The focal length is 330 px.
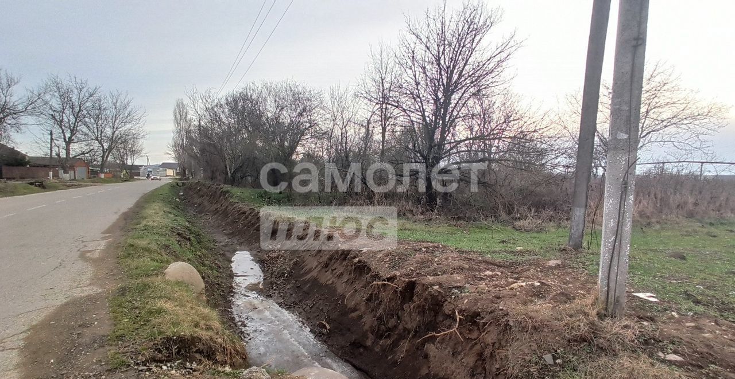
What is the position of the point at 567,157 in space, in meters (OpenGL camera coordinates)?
(7.11, 1.15, -11.91)

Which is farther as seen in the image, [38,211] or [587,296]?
[38,211]

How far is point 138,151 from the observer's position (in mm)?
67875

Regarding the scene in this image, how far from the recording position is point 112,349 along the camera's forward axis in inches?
139

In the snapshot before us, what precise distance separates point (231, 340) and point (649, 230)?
12469 millimetres

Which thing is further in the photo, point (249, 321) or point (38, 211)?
point (38, 211)

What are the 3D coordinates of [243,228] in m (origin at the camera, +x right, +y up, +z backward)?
(-5.13, -1.61, -13.80)

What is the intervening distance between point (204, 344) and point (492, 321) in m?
3.50

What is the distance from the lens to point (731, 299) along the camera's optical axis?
407 centimetres

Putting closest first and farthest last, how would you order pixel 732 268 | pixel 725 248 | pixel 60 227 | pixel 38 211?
pixel 732 268 → pixel 725 248 → pixel 60 227 → pixel 38 211

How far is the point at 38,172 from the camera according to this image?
40406 millimetres

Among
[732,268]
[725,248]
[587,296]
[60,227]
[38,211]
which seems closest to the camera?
[587,296]

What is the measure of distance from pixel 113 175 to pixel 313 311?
70068 mm

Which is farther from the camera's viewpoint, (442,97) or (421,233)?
(442,97)

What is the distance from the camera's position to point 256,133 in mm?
21766

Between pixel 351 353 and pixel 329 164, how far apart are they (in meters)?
12.2

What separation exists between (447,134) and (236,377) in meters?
12.1

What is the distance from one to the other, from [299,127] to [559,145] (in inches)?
557

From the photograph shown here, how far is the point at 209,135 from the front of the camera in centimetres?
2669

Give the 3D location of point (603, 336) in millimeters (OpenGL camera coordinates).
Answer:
(2244, -1405, -3182)

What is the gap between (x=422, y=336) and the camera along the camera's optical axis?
484cm

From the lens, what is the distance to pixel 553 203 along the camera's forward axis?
14086 mm

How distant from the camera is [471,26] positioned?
1319 cm
